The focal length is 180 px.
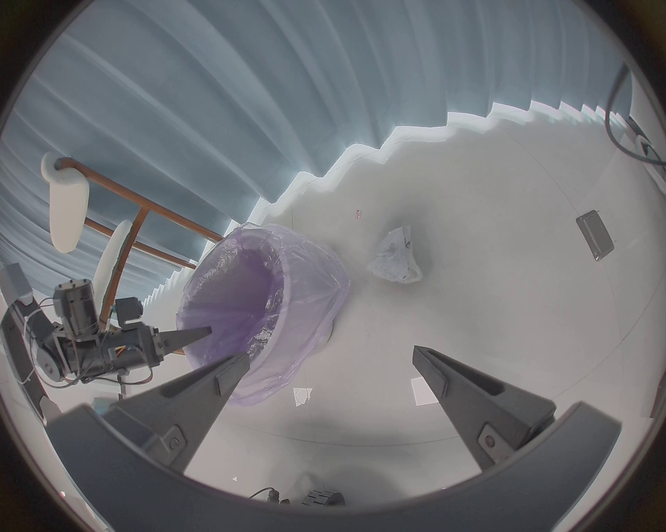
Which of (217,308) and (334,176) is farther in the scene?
(334,176)

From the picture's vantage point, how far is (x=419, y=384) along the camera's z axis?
0.284m

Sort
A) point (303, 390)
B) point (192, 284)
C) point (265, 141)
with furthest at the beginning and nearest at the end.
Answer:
point (265, 141) → point (303, 390) → point (192, 284)

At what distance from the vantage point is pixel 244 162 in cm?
47.0

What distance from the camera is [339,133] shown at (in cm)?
50.9

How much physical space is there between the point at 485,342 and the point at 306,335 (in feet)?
1.073

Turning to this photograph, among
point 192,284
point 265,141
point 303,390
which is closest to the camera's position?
point 192,284

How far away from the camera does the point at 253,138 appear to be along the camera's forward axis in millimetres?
448

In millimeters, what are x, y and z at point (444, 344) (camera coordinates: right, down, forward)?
(214, 148, 290)

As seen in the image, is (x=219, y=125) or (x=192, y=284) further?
(x=219, y=125)

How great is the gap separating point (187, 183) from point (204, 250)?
47.3 centimetres

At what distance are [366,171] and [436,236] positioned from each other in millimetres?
311

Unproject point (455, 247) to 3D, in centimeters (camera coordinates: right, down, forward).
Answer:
(26.6, -4.1, 34.0)

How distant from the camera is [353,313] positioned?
0.398m

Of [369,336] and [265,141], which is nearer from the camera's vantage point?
[369,336]

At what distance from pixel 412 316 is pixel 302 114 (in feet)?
1.870

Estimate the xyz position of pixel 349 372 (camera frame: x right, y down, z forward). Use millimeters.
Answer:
(37, 227, 354)

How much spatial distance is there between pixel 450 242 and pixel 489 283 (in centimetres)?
12.0

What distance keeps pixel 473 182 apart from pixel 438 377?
50.6cm

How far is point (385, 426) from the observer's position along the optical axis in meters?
0.277

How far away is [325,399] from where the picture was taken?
0.350 metres

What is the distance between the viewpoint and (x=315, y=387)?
1.217ft

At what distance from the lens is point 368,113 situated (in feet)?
1.282
